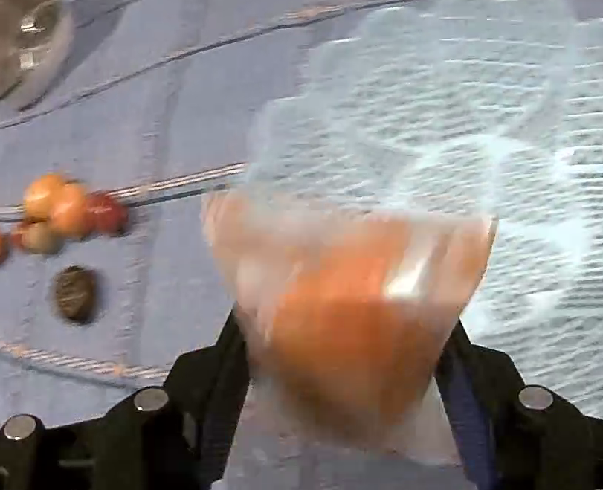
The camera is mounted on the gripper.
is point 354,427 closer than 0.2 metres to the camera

Yes

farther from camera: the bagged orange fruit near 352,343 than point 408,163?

No

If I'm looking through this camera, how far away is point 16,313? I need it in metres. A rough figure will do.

Its depth is about 0.34 metres.

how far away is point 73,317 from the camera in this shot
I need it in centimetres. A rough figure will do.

29 centimetres.

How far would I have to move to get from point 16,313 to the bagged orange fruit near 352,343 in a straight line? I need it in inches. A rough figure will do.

Close to 14 inches.

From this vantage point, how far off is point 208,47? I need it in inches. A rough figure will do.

Somewhere near 14 inches.

